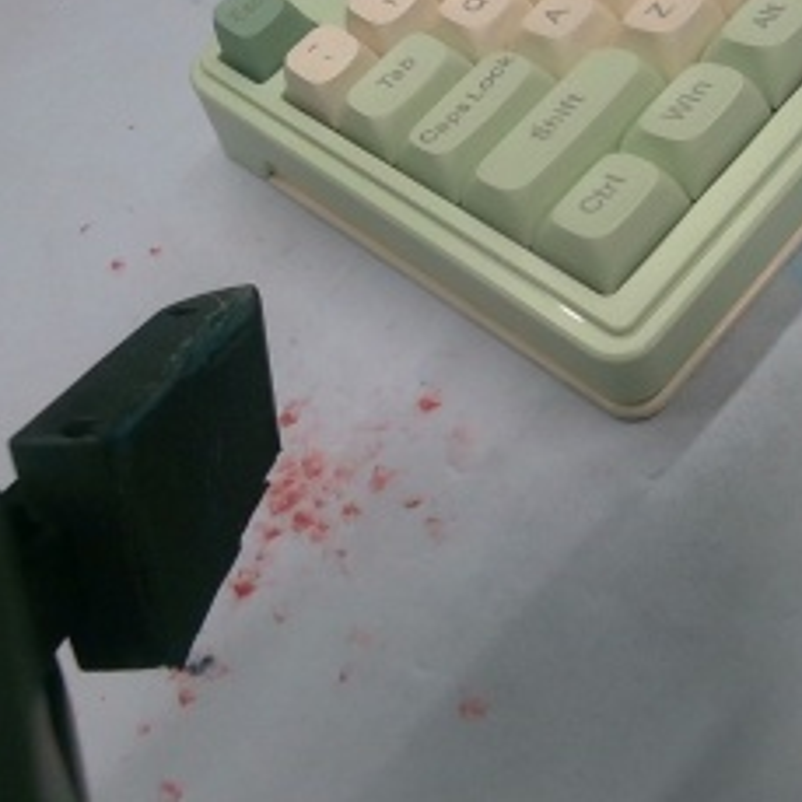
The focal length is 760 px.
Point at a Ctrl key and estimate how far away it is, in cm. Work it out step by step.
Location: (611, 208)
Edge pixels: (566, 268), (658, 167)
Size in the image = √((658 − 566)² + (268 − 167)²) = 137 px
Physical size ≈ 2.2 cm
Depth = focal length × physical size / size in the image = 760 × 2.2 / 137 = 12.2 cm
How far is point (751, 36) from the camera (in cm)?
13.3
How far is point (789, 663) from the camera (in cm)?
11.3
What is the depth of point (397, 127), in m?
0.151
